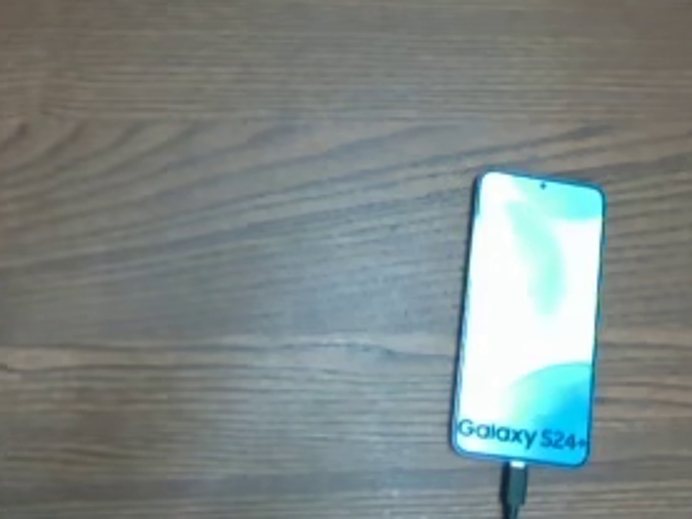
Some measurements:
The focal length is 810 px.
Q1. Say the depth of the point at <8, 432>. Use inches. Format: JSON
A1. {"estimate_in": 16.2}

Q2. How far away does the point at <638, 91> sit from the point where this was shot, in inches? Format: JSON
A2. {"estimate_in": 19.3}

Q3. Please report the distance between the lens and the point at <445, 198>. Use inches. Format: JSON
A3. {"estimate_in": 18.2}

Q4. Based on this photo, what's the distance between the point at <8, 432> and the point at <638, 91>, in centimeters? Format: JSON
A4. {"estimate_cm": 40.5}

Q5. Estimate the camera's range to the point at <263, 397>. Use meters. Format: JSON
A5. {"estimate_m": 0.430}

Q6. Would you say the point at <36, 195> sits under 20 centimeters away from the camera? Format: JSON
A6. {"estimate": false}

